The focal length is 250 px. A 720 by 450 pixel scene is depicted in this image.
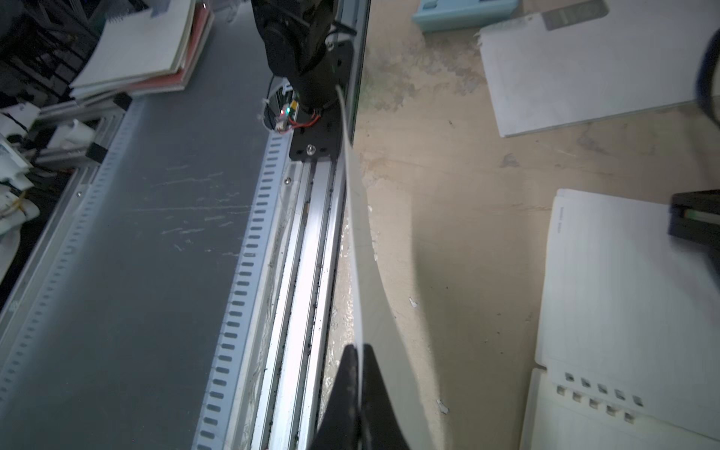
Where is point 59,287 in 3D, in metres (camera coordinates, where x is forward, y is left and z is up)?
(0.403, 0.473, -0.096)

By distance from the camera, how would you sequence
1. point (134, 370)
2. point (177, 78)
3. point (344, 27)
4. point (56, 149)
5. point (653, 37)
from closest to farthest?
1. point (653, 37)
2. point (134, 370)
3. point (344, 27)
4. point (177, 78)
5. point (56, 149)

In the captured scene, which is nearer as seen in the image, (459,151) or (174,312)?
(459,151)

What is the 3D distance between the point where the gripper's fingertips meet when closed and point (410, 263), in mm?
173

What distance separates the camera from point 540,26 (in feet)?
0.989

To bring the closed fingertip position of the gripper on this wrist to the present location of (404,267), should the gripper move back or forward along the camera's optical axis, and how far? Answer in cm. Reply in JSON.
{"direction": "forward", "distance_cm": 16.4}

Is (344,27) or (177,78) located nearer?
(344,27)

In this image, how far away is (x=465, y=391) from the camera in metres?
0.209

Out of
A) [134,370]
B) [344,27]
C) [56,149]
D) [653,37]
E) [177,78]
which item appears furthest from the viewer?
[56,149]

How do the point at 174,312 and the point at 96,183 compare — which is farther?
the point at 96,183

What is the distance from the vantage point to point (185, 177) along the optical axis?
1.330 ft

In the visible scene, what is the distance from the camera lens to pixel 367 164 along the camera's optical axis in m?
0.316

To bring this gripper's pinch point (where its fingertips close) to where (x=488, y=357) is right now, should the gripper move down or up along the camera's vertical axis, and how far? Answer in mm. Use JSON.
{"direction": "down", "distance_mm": 55}

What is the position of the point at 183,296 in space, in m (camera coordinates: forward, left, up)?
(0.328, 0.224, -0.088)

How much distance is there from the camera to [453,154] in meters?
0.285

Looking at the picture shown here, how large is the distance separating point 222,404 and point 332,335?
13.7 centimetres

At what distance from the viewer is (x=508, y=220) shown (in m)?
0.244

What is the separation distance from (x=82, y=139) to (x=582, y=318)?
85.5 centimetres

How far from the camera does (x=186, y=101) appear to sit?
479 mm

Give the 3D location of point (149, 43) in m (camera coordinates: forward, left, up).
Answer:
(0.501, 0.409, 0.333)

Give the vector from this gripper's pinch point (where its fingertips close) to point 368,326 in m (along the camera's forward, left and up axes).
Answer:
(0.007, -0.005, 0.012)

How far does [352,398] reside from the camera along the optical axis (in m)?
0.070

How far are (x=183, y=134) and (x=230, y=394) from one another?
1.321 feet

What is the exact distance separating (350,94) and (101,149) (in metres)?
0.508

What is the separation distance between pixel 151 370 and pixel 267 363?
0.523 ft

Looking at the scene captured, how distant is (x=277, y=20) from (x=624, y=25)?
368 millimetres

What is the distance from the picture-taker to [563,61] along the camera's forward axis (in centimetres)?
27.8
